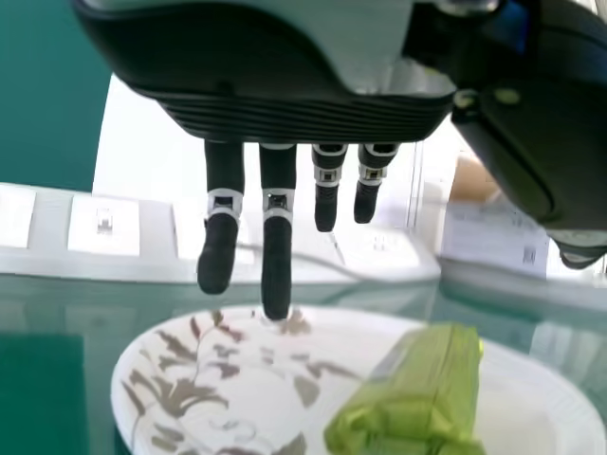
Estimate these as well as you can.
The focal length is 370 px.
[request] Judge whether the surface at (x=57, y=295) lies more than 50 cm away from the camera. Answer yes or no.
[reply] no
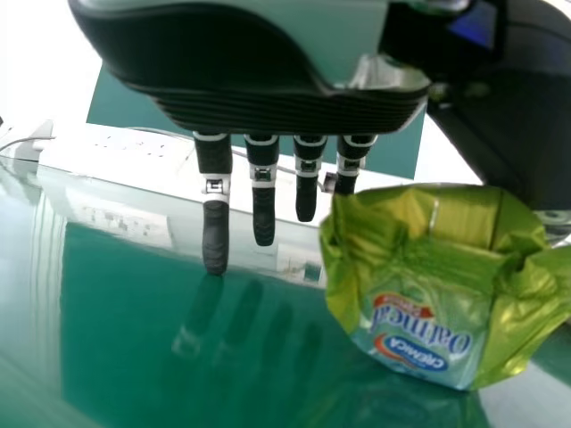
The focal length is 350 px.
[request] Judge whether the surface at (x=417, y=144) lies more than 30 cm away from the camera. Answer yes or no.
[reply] yes
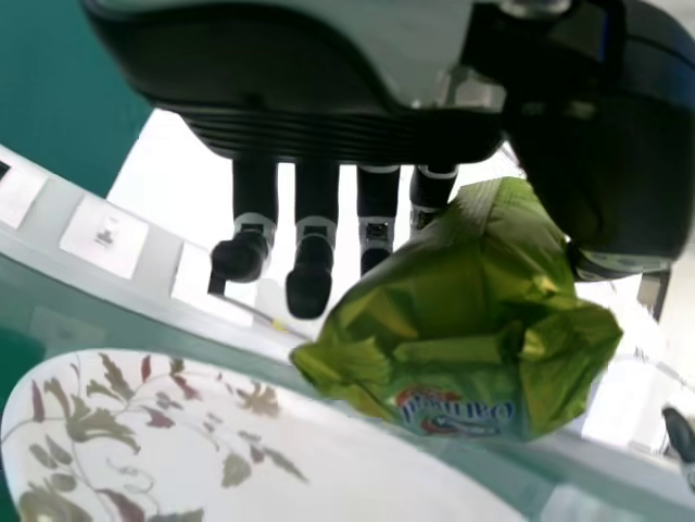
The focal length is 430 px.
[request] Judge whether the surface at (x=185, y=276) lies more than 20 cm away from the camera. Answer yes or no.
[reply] yes
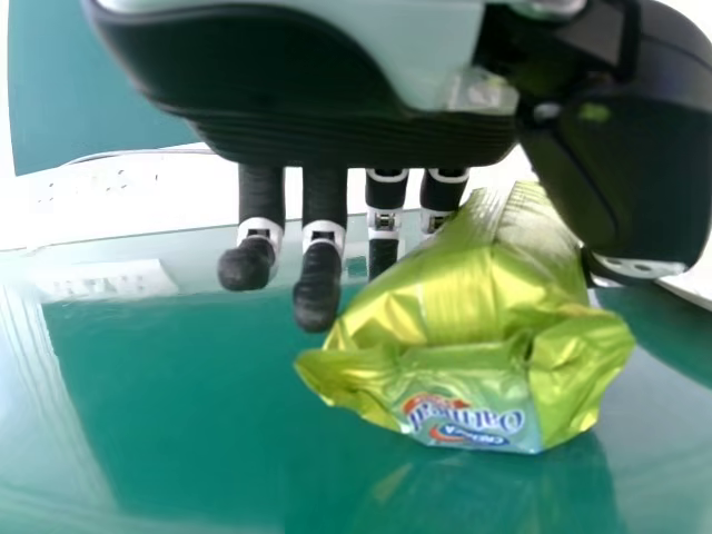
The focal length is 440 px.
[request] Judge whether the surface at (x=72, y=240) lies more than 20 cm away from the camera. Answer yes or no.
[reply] yes
